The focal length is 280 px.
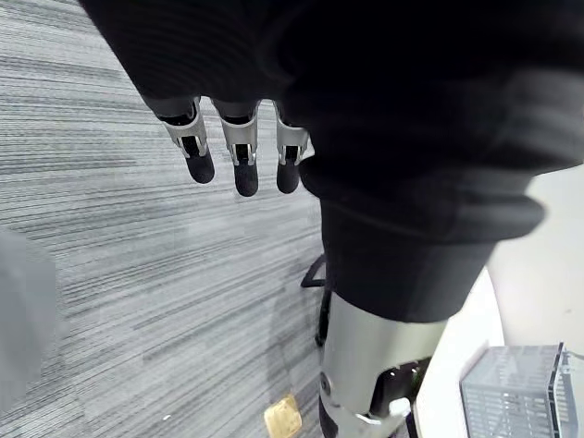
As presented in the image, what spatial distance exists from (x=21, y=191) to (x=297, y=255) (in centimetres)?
65.7

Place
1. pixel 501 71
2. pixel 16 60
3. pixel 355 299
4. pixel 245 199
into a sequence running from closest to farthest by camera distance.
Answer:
pixel 501 71 → pixel 355 299 → pixel 16 60 → pixel 245 199

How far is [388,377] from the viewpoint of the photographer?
0.233 feet

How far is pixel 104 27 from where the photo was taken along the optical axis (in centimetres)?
6.4

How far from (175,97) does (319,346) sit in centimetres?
94.7

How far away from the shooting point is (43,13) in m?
0.57

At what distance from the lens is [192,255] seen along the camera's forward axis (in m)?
0.68

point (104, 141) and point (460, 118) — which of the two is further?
point (104, 141)

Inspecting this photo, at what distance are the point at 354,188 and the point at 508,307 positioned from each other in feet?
4.45

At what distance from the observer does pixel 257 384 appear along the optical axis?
735 mm

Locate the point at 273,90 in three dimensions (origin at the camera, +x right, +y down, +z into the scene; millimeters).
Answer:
(-5, -31, 68)

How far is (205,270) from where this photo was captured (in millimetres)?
695

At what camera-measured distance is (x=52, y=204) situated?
0.53m

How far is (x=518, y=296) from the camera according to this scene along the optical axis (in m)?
1.04

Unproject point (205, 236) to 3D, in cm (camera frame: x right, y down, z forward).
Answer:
(-22.1, 4.4, 71.1)

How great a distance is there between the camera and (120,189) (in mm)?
606

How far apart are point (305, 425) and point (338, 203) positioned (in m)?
0.98

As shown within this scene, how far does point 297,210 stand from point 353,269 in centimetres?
87.7

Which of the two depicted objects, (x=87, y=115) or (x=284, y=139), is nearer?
(x=284, y=139)

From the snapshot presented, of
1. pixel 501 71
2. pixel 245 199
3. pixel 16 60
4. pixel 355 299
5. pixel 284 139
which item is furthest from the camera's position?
pixel 245 199

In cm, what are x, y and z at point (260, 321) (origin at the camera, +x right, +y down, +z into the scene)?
(-8.9, 28.6, 77.3)

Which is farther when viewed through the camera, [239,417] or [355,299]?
[239,417]
